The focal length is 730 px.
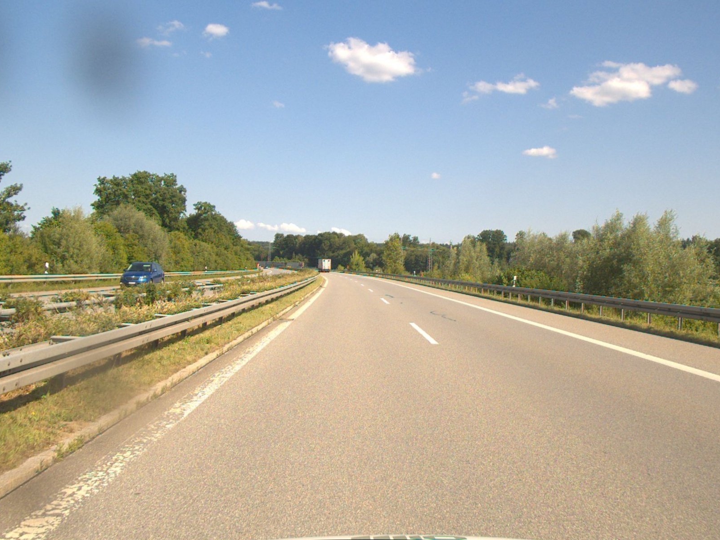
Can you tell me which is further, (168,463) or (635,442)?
(635,442)

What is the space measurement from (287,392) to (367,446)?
113 inches

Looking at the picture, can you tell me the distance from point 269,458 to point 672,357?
31.1 feet

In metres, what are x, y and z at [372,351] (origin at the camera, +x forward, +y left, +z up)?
(13.81, -0.23, -1.47)

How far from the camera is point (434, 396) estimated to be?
8851 mm

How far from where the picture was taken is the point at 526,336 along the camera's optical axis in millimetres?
16917

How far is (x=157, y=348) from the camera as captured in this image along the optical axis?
11943 mm

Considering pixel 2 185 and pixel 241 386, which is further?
pixel 2 185

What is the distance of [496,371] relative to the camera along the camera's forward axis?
1116 centimetres

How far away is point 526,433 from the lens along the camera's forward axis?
271 inches

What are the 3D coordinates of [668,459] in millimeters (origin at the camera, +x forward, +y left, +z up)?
(5984, -2547, -1491)

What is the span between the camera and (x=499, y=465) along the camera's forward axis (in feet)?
19.1

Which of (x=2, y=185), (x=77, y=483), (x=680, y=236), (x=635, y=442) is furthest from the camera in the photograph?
(x=2, y=185)

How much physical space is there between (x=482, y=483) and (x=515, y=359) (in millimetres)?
7492

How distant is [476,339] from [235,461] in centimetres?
1119

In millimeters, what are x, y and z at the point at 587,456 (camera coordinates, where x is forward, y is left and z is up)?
(6020, -1895, -1481)

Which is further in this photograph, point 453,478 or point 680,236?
point 680,236

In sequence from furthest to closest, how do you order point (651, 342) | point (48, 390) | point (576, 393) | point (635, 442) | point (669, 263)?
point (669, 263)
point (651, 342)
point (576, 393)
point (48, 390)
point (635, 442)

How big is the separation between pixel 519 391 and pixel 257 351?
18.9ft

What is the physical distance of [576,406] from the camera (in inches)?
329

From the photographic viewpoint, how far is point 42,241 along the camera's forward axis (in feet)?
161

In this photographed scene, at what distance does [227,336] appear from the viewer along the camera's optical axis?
14.7 m

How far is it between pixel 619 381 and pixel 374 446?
5.25 metres
